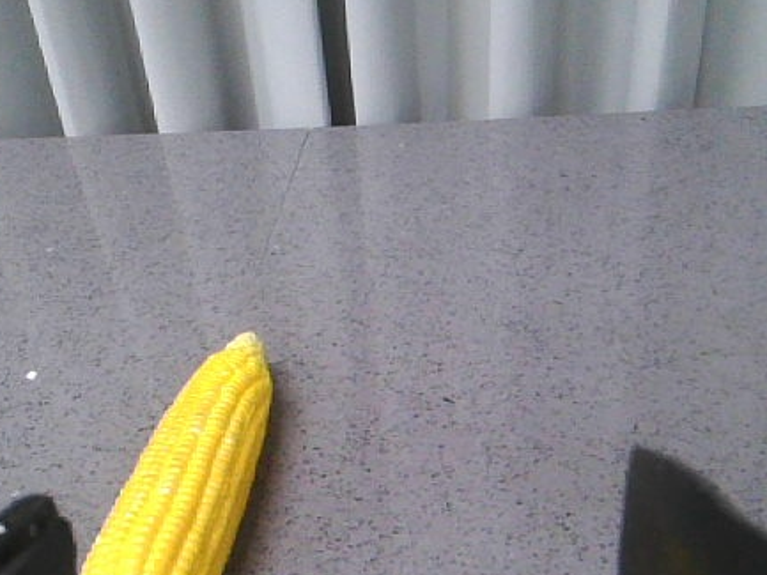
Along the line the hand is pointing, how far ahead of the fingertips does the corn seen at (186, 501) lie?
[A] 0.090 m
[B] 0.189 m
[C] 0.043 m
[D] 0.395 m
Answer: [B]
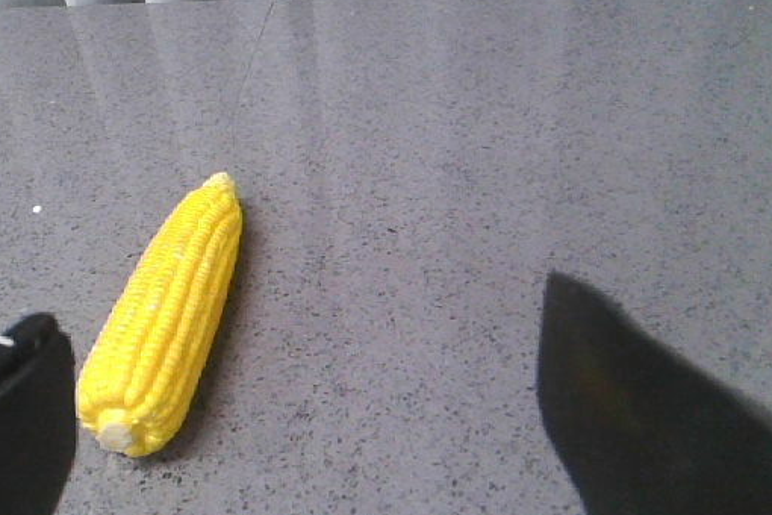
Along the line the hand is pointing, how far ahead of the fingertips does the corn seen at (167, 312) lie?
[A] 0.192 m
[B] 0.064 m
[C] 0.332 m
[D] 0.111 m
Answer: [A]
